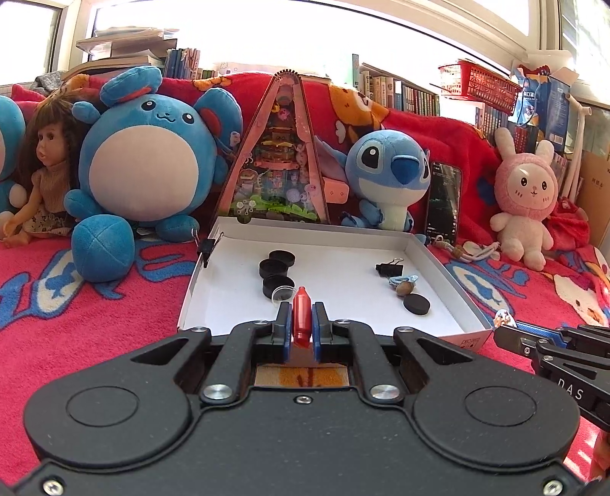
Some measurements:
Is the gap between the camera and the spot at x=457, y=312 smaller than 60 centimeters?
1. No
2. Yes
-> 2. Yes
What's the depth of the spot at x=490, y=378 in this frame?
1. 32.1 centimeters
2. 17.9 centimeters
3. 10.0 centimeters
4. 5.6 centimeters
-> 4. 5.6 centimeters
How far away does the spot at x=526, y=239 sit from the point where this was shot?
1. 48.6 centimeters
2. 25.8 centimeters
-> 1. 48.6 centimeters
